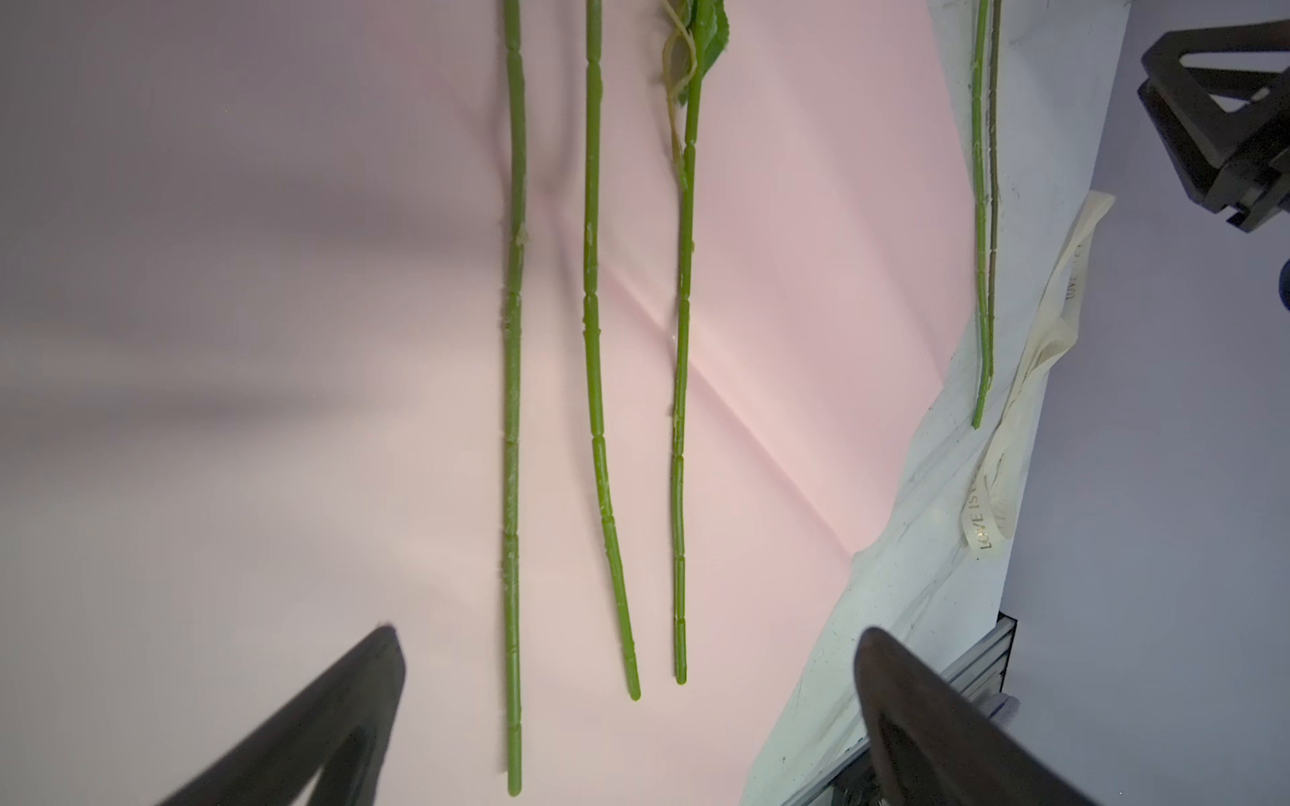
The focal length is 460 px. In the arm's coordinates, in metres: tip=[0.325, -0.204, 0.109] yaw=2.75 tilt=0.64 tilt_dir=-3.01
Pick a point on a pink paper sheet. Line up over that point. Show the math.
Pink paper sheet: pixel (252, 303)
Where the gripper would land: (494, 507)
Error right in the picture ≈ -0.063 m
Error up in the picture ≈ 0.069 m
Picture right, in the arm's axes = (cos(yaw), sin(yaw)) = (cos(2.75), sin(2.75)) = (-0.924, 0.382)
Picture up, in the arm's axes = (-sin(yaw), cos(yaw)) = (-0.382, -0.924)
Move = error right * picture right + error up * picture up = -0.063 * (-0.924, 0.382) + 0.069 * (-0.382, -0.924) = (0.032, -0.088) m
Target = tip + move = (0.325, -0.204) + (0.032, -0.088) = (0.357, -0.292) m
Length of the move = sqrt(0.032^2 + (-0.088)^2) = 0.094 m
Lined up already (within 0.02 m)? 0.094 >= 0.02, so no
